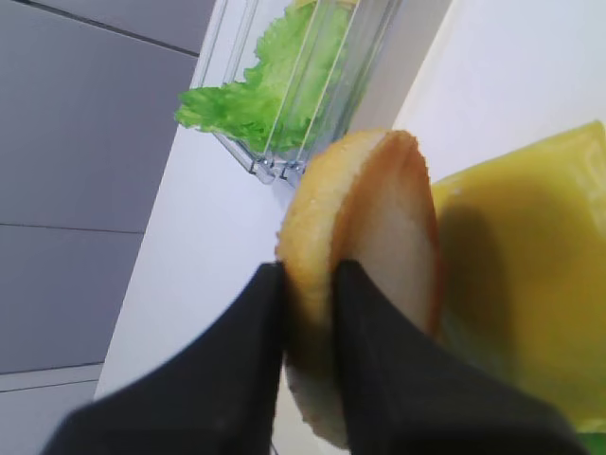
- true distance the yellow cheese located at x=530, y=285 to the spot at x=518, y=72: 12 cm.
- closer to camera (the yellow cheese located at x=530, y=285 vs the spot at x=543, y=107): The yellow cheese located at x=530, y=285.
- the spot at x=480, y=193 z-depth: 16 cm.
- the spot at x=518, y=72 or the spot at x=399, y=322 farther away: The spot at x=518, y=72.
- dist the spot at x=327, y=177 to the spot at x=399, y=322: 5 cm.
- spatial distance the spot at x=480, y=193 to the spot at x=70, y=336: 102 cm.
- lens-to-spot at x=70, y=336 distance: 97 cm.
